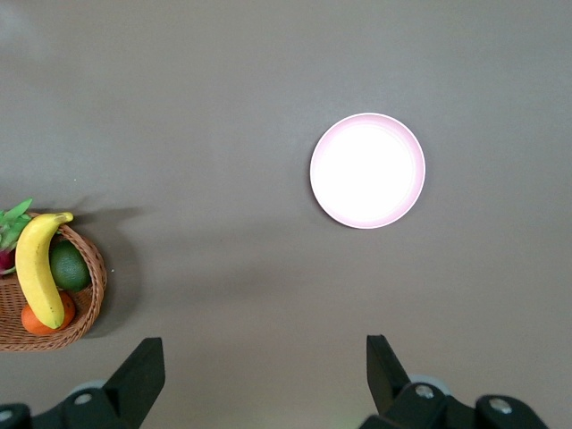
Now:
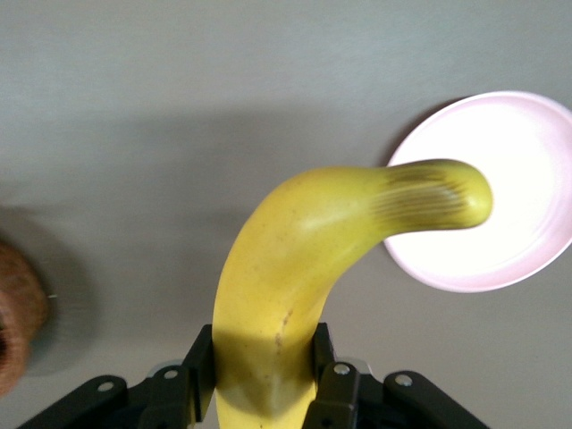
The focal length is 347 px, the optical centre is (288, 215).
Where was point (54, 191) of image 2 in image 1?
[118, 198]
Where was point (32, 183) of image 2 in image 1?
[105, 194]
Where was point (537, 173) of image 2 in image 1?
[394, 155]
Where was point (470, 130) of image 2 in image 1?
[353, 135]
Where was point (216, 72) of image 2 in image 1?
[214, 120]
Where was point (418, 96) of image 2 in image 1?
[323, 121]
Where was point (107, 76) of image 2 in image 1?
[153, 127]
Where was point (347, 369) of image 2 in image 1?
on the gripper
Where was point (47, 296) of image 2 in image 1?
[108, 271]
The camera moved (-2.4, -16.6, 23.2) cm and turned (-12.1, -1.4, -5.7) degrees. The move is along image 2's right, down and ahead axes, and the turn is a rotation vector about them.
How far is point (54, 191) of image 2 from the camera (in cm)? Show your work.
In image 1: (118, 198)
Lens distortion: small
Corrected for the turn = (118, 198) rotated by (12.1, 1.4, 5.7) degrees = (128, 106)
Shift in y = 106 - 191 = -85 px
Pixels from centre = 106 - 215 = -109 px
Depth = (focal length * move down - pixels from centre * move ahead) / shift = (347 * (-16.6) - (-109) * 23.2) / (-85) = (-5760.2 - (-2528.8)) / (-85) = -3231.4 / (-85) = 38.0 cm
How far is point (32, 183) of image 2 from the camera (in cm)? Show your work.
In image 1: (105, 194)
Lens distortion: small
Corrected for the turn = (105, 194) rotated by (12.1, 1.4, 5.7) degrees = (115, 101)
Shift in x = 115 - 32 = 83 px
Pixels from centre = 115 - 288 = -173 px
Depth = (focal length * move right - pixels from centre * move ahead) / shift = (347 * (-2.4) - (-173) * 23.2) / 83 = (-832.8 - (-4013.6)) / 83 = 3180.8 / 83 = 38.3 cm
